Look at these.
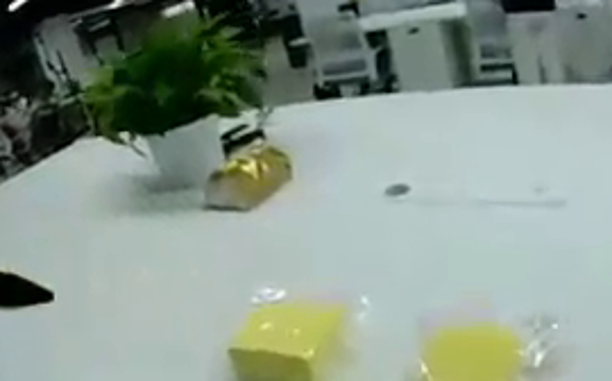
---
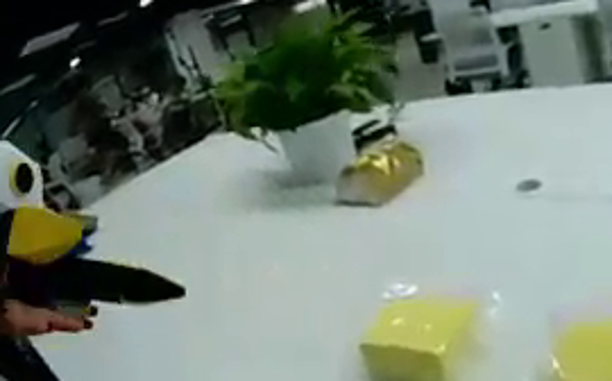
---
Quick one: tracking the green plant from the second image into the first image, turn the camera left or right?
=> Left.
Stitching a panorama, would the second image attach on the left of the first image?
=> Yes.
